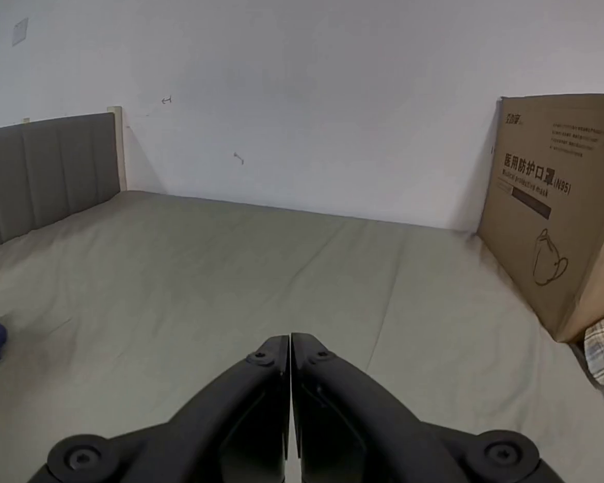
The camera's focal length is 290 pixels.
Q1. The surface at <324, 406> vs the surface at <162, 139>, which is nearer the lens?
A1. surface at <324, 406>

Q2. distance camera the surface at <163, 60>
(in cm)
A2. 94.6

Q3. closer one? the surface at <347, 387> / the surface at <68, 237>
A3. surface at <347, 387>

